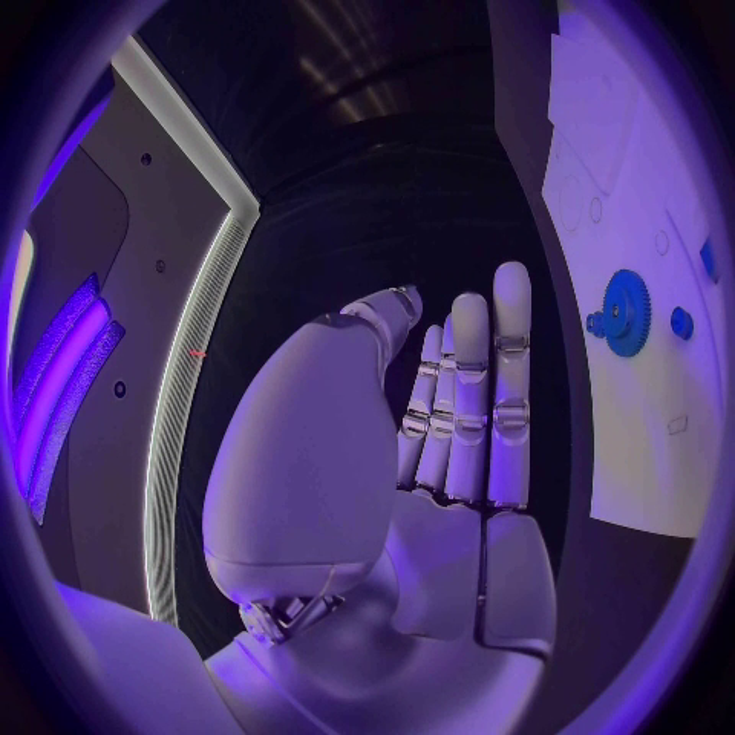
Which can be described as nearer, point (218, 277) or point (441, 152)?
point (441, 152)

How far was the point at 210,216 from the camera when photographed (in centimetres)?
117.4

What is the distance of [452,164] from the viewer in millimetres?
820

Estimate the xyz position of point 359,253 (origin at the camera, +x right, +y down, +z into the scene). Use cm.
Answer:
(-5.2, -40.0, 85.6)

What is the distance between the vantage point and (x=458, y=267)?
676 millimetres

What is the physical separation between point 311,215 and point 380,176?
44.1cm

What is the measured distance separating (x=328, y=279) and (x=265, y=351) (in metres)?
0.397

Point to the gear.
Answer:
[620, 314]

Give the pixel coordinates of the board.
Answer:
(642,444)

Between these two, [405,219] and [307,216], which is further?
[307,216]

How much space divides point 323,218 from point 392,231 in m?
0.458

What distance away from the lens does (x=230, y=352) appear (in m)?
1.014

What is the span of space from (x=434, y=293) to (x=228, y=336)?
44.59 inches

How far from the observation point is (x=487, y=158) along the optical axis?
76.0 cm

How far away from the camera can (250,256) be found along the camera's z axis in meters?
1.243

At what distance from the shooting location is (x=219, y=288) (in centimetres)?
120.9

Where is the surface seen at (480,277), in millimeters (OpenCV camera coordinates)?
(379, -250, 639)

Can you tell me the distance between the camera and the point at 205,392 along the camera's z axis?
1020 mm

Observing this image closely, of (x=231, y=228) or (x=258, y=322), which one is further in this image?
(x=231, y=228)
